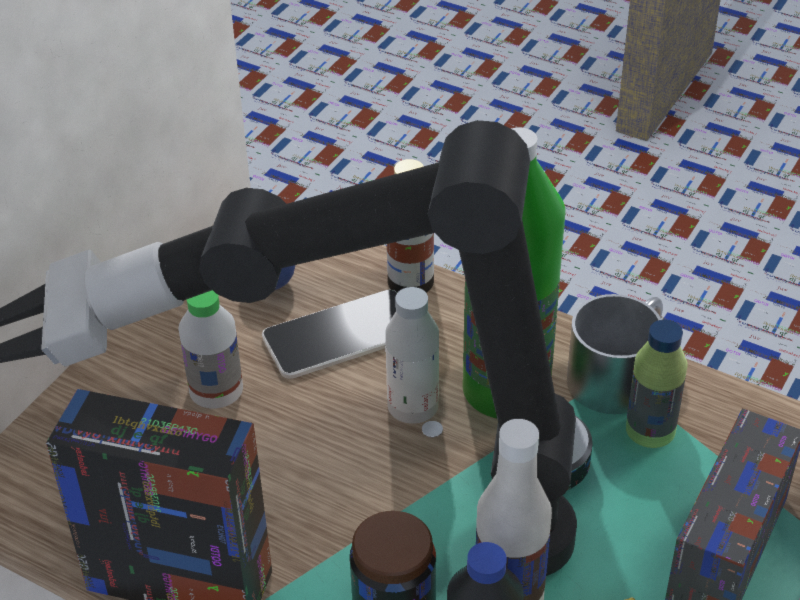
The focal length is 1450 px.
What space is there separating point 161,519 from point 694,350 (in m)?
1.777

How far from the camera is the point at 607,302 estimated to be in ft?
4.709

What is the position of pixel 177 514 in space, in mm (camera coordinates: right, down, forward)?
(-179, 172, 1164)

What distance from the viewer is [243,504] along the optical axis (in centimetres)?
116.8

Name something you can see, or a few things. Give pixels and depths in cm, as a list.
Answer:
- box (161,500): 115.7 cm
- phone (331,335): 149.7 cm

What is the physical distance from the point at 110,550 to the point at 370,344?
0.376 meters

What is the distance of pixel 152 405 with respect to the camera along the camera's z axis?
3.840 feet

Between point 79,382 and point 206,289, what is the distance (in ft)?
1.053

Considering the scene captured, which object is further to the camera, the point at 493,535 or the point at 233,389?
the point at 233,389

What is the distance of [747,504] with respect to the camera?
121.9 centimetres

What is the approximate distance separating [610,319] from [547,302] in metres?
0.146

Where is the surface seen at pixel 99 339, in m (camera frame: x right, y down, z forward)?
(-0.249, 0.033, 1.202)

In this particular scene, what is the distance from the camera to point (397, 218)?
1.064 meters

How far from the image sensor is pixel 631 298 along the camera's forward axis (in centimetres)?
142.7

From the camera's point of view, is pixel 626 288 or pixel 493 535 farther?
pixel 626 288

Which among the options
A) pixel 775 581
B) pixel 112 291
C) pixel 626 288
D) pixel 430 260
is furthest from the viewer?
pixel 626 288

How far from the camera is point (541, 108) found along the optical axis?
3350 mm

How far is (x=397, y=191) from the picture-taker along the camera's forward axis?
41.72 inches
